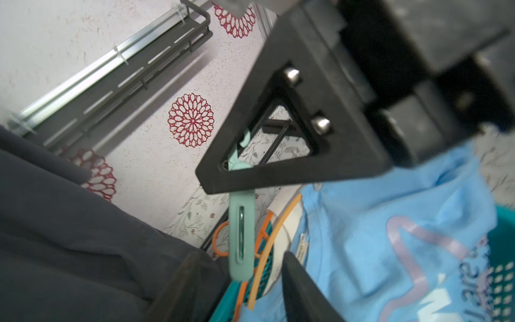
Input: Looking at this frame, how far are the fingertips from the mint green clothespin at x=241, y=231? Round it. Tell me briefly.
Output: Around 2 centimetres to the mint green clothespin at x=241, y=231.
